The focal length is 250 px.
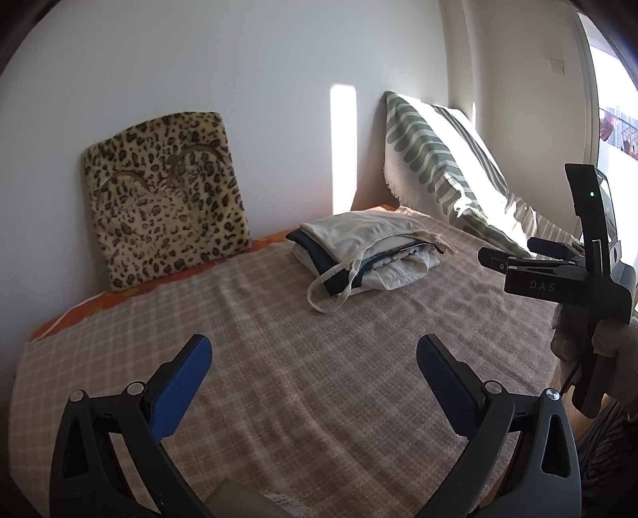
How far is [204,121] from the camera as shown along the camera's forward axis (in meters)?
0.44

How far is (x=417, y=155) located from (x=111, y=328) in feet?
3.12

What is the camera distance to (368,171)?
0.83m

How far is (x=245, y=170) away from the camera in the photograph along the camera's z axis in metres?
0.60

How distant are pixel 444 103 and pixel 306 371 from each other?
128.3 cm

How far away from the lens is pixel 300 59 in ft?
1.68

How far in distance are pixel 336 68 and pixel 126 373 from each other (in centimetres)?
90.1

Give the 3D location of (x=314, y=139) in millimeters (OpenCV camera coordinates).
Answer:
(2, -372, 665)

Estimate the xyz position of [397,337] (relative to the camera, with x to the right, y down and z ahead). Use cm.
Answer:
(11.5, 10.3, 31.6)

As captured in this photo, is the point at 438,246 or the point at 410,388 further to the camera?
the point at 438,246

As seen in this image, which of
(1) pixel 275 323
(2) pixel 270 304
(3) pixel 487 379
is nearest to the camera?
(3) pixel 487 379

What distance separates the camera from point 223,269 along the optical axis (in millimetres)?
480

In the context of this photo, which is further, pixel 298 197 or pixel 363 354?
pixel 298 197

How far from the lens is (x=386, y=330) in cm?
33.0

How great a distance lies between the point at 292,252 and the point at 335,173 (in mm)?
384

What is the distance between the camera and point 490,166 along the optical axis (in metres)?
0.83

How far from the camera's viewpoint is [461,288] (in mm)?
397
